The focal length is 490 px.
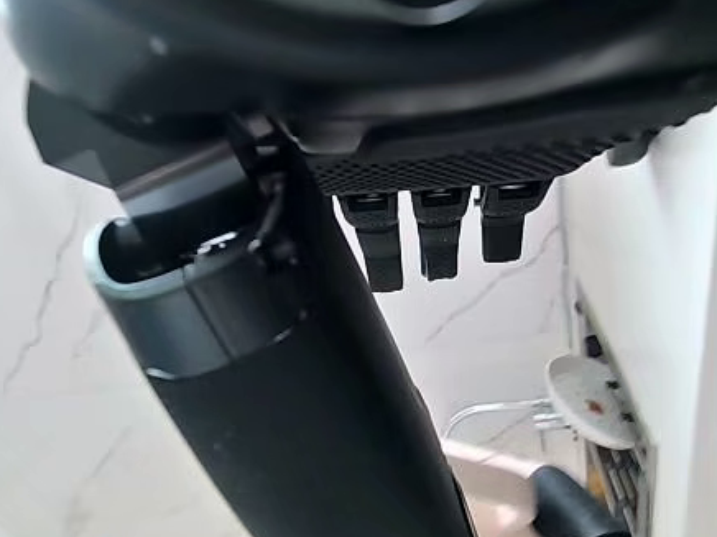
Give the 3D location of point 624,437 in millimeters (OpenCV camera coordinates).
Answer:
(348, 223, 626)

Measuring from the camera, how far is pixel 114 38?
47mm

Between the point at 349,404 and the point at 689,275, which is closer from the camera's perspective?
the point at 349,404

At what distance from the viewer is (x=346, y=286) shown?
0.067 meters

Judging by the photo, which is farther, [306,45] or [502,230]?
[502,230]

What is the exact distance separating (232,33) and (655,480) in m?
0.624

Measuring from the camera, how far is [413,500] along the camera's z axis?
0.244 feet

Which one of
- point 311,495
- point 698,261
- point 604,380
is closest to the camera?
point 311,495

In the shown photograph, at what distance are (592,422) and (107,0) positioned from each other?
0.719 metres

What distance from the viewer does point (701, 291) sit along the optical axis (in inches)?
14.10

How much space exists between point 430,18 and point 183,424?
0.186 ft

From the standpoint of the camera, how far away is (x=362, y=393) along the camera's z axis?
0.067 meters

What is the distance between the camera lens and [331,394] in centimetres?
6.5

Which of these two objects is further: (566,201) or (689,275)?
(566,201)

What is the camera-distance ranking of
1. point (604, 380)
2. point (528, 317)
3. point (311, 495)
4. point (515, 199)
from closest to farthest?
point (311, 495) → point (515, 199) → point (604, 380) → point (528, 317)

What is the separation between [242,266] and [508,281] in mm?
931

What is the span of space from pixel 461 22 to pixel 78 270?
1099 mm

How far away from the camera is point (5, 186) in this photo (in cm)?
93.1

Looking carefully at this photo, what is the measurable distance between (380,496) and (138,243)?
49 mm

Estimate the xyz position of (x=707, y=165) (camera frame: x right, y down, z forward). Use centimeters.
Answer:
(22.8, -6.7, 32.6)

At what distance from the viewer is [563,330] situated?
0.970m

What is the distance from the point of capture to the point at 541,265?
35.92 inches

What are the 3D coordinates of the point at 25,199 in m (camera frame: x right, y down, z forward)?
(-0.609, -0.123, 0.938)
